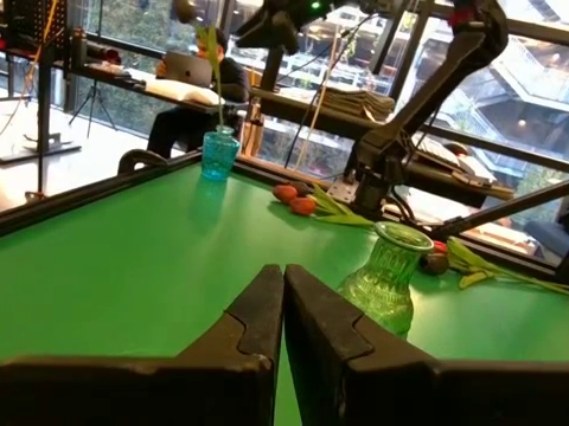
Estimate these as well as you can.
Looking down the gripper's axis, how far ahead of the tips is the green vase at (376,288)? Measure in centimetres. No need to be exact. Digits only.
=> 20
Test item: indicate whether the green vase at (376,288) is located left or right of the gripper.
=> right
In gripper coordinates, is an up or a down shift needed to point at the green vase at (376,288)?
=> down
